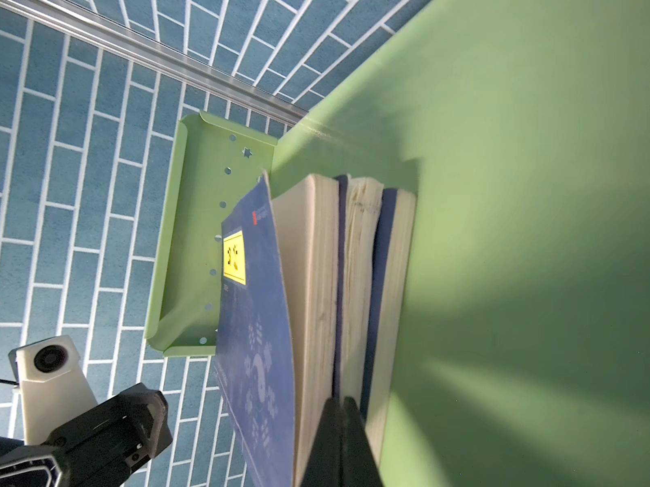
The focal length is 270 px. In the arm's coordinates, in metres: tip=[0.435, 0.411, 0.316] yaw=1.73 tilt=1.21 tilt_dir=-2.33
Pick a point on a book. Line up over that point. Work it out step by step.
Book: pixel (399, 201)
Going straight down, the gripper lands at: (333, 411)
Error right in the picture ≈ 0.031 m
Error up in the picture ≈ 0.065 m
Picture right, in the arm's axes = (cos(yaw), sin(yaw)) = (cos(1.73), sin(1.73)) = (-0.159, 0.987)
Picture up, in the arm's axes = (-sin(yaw), cos(yaw)) = (-0.987, -0.159)
Move = error right × picture right + error up × picture up = 0.031 × (-0.159, 0.987) + 0.065 × (-0.987, -0.159) = (-0.069, 0.020) m
New position = tip + move = (0.435, 0.411) + (-0.069, 0.020) = (0.366, 0.431) m
Distance to move = √((-0.069)² + 0.020²) = 0.072 m
Lined up before moving (within 0.02 m)? 0.072 ≥ 0.02, so no
